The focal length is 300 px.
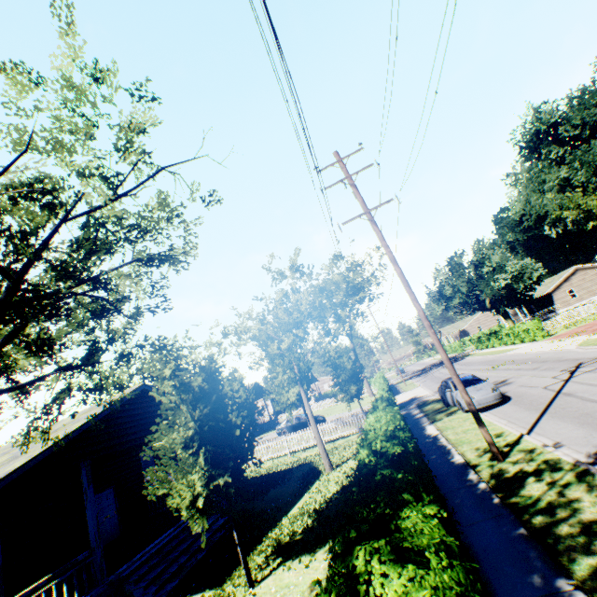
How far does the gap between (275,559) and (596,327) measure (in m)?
30.9

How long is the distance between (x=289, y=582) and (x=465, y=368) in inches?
1254

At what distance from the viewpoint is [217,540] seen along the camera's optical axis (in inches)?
439

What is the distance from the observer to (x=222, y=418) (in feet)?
26.6

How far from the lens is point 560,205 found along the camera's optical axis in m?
56.3

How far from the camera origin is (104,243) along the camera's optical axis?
4.76 meters

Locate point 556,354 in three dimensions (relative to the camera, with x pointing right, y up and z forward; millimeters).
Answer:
(17781, -3891, 20578)

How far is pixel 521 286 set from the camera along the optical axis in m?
36.7

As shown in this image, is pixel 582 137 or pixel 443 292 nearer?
pixel 443 292

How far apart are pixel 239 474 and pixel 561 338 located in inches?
1262

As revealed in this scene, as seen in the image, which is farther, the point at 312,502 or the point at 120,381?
the point at 120,381

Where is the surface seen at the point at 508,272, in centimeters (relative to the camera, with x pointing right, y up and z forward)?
(2645, 323, 3753)

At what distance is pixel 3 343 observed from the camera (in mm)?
4176

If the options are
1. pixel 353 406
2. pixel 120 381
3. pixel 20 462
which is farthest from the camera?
pixel 120 381

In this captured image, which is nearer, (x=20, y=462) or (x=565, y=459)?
(x=565, y=459)

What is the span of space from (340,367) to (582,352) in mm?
15037

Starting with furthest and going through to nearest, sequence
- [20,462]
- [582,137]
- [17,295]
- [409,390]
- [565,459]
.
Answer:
[582,137] → [409,390] → [20,462] → [565,459] → [17,295]

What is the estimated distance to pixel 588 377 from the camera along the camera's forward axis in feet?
43.2

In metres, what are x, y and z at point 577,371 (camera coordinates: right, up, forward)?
(13.70, -3.59, 14.64)

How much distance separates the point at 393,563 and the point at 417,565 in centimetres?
27

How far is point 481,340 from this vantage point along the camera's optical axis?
46.2 meters

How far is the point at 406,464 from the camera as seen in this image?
549 cm

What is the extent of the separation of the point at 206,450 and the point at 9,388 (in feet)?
14.9
